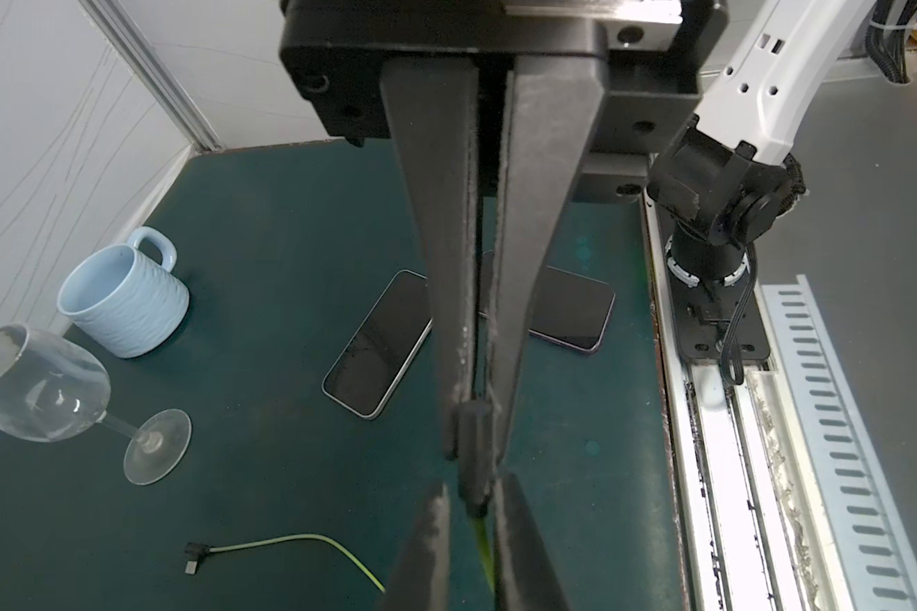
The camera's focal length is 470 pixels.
in-plane offset from the gripper's centerline to the small dark earphone plug ... Right 0.1 cm, up 1.0 cm.
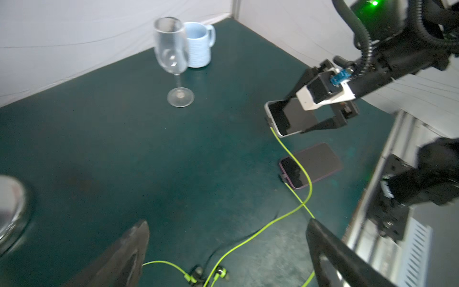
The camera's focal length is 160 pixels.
in-plane offset from the gripper's centerline to the loose earbuds seen at [218, 272] ... Left 1.3 cm, down 21.5 cm.
